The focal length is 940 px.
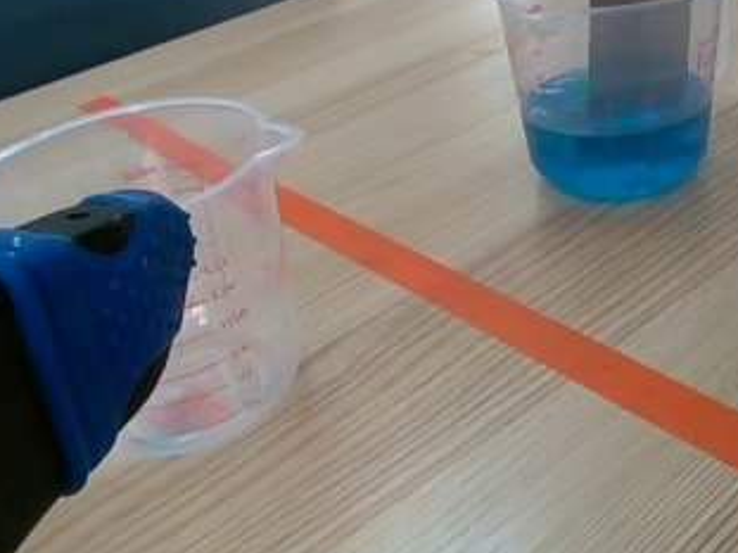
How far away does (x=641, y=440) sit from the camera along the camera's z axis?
263mm

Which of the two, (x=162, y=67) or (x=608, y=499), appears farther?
(x=162, y=67)

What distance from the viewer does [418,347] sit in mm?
320

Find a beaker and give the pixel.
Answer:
[613, 79]

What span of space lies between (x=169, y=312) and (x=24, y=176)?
0.694ft

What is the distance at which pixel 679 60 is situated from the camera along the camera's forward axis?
334 mm

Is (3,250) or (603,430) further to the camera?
(603,430)

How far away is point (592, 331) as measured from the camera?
30.9cm

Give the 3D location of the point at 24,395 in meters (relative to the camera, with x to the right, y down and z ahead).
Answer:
(-0.031, 0.011, 0.089)

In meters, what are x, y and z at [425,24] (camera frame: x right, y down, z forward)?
(0.039, -0.169, 0.623)

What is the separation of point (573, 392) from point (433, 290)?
80mm

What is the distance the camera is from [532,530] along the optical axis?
0.799 ft

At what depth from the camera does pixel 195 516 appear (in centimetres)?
27.3

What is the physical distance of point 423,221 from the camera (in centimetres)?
39.3

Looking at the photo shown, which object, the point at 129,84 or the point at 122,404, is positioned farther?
the point at 129,84

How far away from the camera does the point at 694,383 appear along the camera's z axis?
278mm

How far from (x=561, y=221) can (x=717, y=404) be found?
0.412ft

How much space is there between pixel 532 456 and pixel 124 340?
0.184 metres
